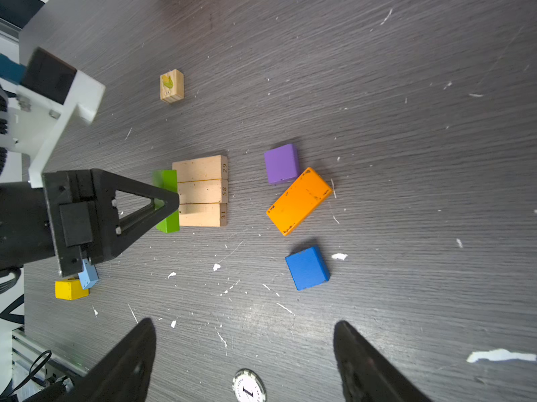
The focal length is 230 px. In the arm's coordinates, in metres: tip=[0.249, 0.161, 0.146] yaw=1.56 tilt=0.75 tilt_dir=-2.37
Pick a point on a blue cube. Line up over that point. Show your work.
Blue cube: pixel (307, 268)
Spot straight below the gripper: (317, 269)
Gap right in the picture ≈ -0.008 m
Gap up in the picture ≈ 0.000 m
Picture right, in the arm's axes = (cos(yaw), sin(yaw)) = (cos(1.56), sin(1.56)) = (0.011, 1.000)
Picture up, in the arm's axes = (-sin(yaw), cos(yaw)) = (-1.000, 0.011)
Move = gap right × picture right + gap up × picture up = -0.008 × (0.011, 1.000) + 0.000 × (-1.000, 0.011) = (0.000, -0.008) m
New position = tip + move = (0.249, 0.161) + (0.000, -0.008) = (0.249, 0.153) m
Length of the move = √(0.000² + (-0.008)²) = 0.008 m
Lined up before the move (within 0.02 m)? 0.008 < 0.02, so yes
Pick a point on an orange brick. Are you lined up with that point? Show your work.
Orange brick: pixel (298, 201)
Spot straight below the gripper: (317, 269)
Gap right in the picture ≈ -0.016 m
Gap up in the picture ≈ 0.056 m
Picture right, in the arm's axes = (cos(yaw), sin(yaw)) = (cos(1.56), sin(1.56)) = (0.011, 1.000)
Picture up, in the arm's axes = (-sin(yaw), cos(yaw)) = (-1.000, 0.011)
Move = gap right × picture right + gap up × picture up = -0.016 × (0.011, 1.000) + 0.056 × (-1.000, 0.011) = (-0.056, -0.015) m
New position = tip + move = (0.249, 0.161) + (-0.056, -0.015) = (0.193, 0.146) m
Length of the move = √((-0.056)² + (-0.015)²) = 0.058 m
Lined up (within 0.02 m)? 0.058 ≥ 0.02, so no
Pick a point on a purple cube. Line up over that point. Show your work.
Purple cube: pixel (281, 163)
Spot straight below the gripper: (317, 269)
Gap right in the picture ≈ -0.031 m
Gap up in the picture ≈ 0.090 m
Picture right, in the arm's axes = (cos(yaw), sin(yaw)) = (cos(1.56), sin(1.56)) = (0.011, 1.000)
Picture up, in the arm's axes = (-sin(yaw), cos(yaw)) = (-1.000, 0.011)
Move = gap right × picture right + gap up × picture up = -0.031 × (0.011, 1.000) + 0.090 × (-1.000, 0.011) = (-0.090, -0.030) m
New position = tip + move = (0.249, 0.161) + (-0.090, -0.030) = (0.159, 0.131) m
Length of the move = √((-0.090)² + (-0.030)²) = 0.095 m
Lined up before the move (within 0.02 m)? 0.095 ≥ 0.02, so no
